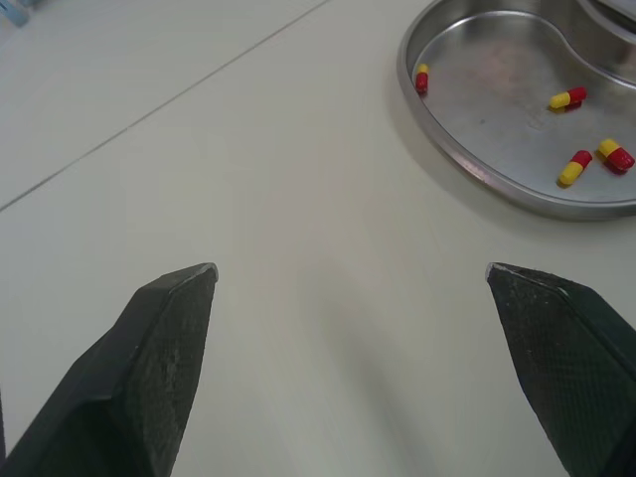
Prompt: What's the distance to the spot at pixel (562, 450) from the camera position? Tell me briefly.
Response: Roughly 7.2 centimeters from the viewpoint.

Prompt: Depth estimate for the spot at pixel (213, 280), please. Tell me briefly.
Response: Its depth is about 10.1 centimeters.

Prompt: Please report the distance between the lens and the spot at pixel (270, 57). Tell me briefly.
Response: Depth: 31.9 centimeters.

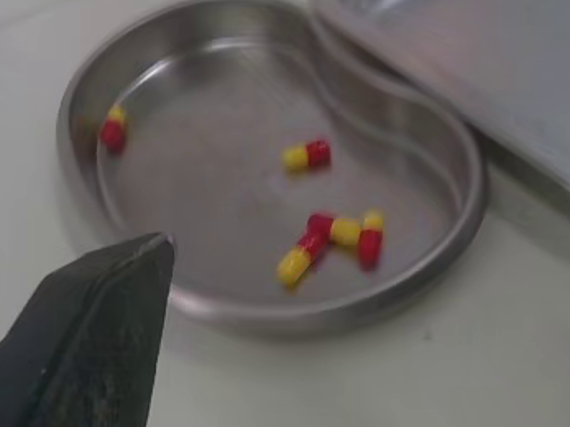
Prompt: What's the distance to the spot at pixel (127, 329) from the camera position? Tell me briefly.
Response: Roughly 8.3 centimeters from the viewpoint.

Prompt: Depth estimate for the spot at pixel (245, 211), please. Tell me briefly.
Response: Its depth is about 23.9 centimeters.

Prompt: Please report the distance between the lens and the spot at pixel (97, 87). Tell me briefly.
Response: Depth: 26.9 centimeters.

